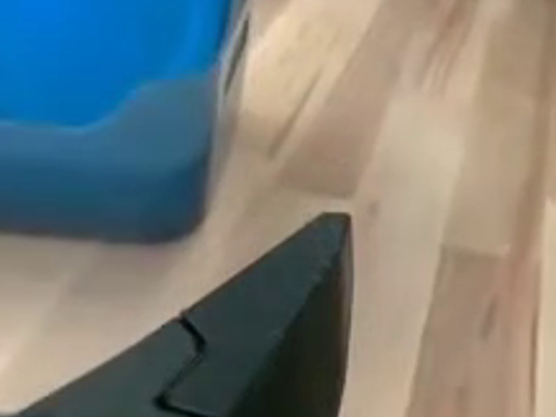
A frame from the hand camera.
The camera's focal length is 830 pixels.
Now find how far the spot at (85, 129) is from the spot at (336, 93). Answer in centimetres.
17 cm
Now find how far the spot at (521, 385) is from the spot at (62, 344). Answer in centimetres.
16 cm
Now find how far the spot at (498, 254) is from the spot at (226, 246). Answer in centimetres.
11 cm
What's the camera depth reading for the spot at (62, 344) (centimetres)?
31 cm
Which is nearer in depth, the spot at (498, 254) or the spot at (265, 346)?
the spot at (265, 346)
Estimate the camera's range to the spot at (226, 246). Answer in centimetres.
35 cm
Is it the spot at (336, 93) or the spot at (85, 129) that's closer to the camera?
the spot at (85, 129)
